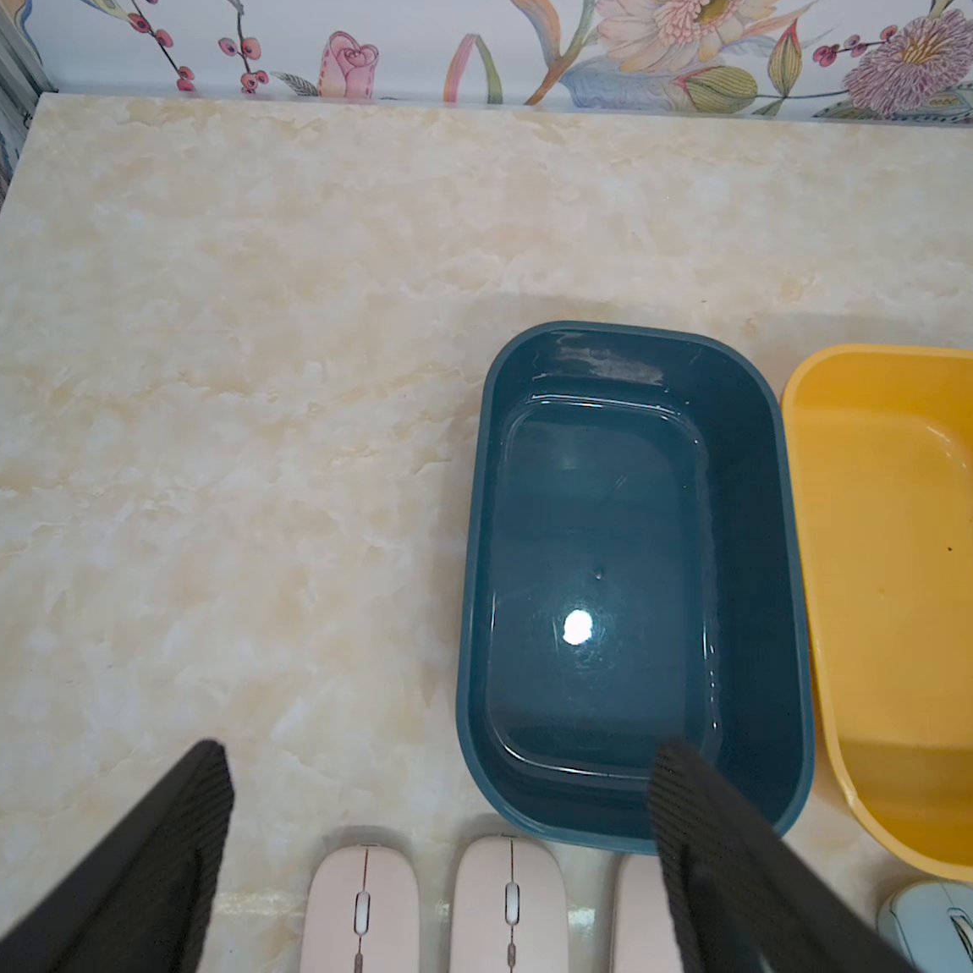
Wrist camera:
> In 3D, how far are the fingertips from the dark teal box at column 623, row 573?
271 mm
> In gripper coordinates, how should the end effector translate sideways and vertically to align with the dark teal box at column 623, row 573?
right: 107 mm, down: 127 mm
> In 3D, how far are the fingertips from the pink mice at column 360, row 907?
237 mm
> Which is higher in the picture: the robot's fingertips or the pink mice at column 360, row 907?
the robot's fingertips
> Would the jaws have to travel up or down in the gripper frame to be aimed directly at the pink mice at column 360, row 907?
down
